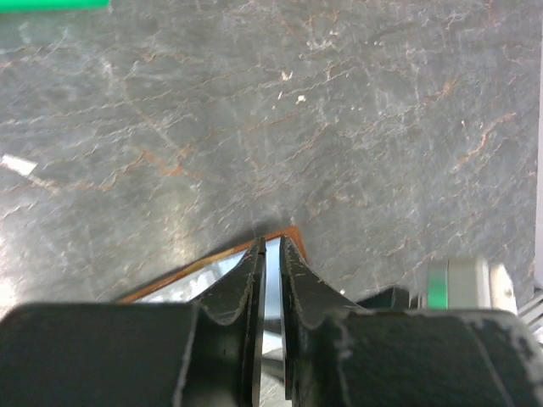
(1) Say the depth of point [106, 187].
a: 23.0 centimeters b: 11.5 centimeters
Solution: a
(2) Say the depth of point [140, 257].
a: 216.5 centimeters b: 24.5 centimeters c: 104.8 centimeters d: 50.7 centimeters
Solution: b
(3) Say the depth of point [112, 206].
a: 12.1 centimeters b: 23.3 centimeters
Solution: b
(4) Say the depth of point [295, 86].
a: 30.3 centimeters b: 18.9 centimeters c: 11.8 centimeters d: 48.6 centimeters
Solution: a
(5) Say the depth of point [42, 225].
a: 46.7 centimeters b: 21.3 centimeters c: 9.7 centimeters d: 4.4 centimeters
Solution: b
